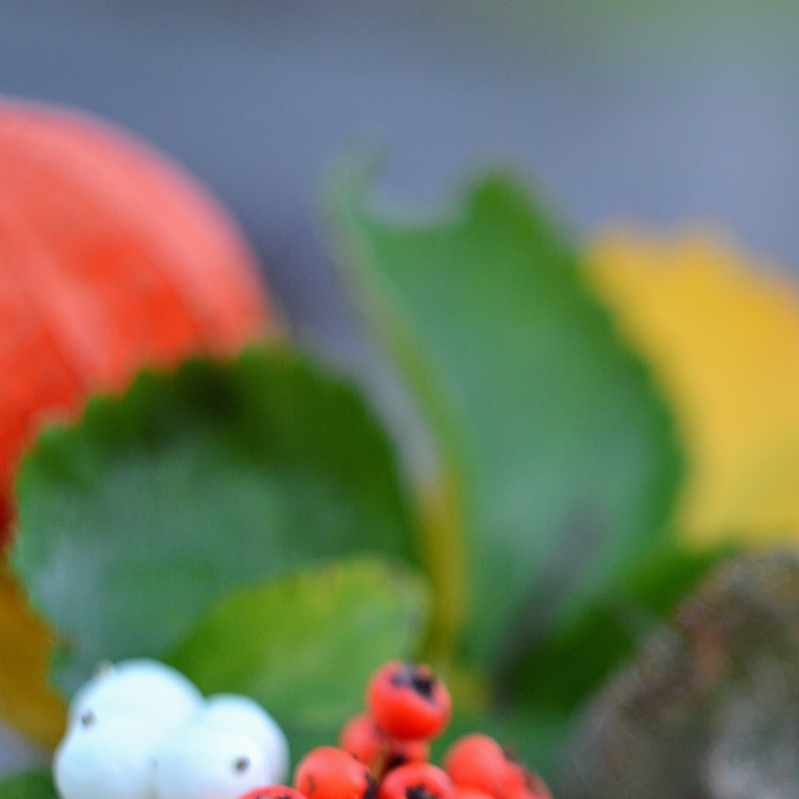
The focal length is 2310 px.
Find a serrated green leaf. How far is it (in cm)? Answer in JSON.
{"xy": [515, 411], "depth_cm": 24.9}
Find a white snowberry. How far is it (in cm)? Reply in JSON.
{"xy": [135, 696], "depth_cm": 19.7}
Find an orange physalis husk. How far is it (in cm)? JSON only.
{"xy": [18, 285], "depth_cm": 24.0}
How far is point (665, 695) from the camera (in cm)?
21.9
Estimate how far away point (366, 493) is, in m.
0.234
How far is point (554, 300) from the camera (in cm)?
25.4
